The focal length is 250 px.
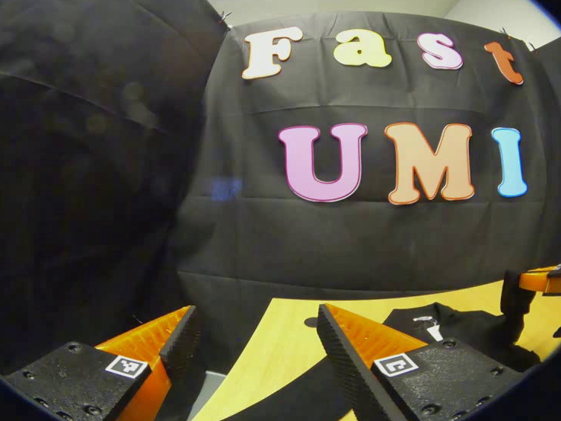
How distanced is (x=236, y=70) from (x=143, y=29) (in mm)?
521

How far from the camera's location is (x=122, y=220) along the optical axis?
507 mm

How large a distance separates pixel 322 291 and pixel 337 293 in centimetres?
5.5

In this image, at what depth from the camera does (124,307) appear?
1.633ft

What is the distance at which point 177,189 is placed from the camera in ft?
2.564

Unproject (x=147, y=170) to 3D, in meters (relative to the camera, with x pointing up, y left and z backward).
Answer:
(0.120, 0.368, -0.587)

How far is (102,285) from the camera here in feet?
1.403

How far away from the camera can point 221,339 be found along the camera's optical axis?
34.47 inches

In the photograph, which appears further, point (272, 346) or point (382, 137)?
point (382, 137)

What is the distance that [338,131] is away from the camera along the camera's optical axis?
2.461ft

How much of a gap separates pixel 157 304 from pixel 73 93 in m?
0.731

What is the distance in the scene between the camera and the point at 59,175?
0.963 ft

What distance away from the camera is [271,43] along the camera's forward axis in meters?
0.804

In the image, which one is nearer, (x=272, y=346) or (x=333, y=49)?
(x=272, y=346)

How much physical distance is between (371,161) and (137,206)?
0.720 meters

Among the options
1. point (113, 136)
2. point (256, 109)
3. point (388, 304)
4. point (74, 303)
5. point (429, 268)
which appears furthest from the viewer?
point (256, 109)

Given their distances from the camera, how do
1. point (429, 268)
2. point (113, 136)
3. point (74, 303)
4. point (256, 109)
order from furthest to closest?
point (256, 109) > point (429, 268) > point (113, 136) > point (74, 303)

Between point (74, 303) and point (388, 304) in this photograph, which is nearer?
point (74, 303)

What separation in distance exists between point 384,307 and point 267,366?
14.60 inches

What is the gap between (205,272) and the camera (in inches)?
33.83

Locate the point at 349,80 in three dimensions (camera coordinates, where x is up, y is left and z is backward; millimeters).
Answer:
(524, -263, -728)

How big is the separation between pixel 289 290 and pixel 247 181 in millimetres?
474

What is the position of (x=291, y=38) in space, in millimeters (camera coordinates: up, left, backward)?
(821, -70, -776)
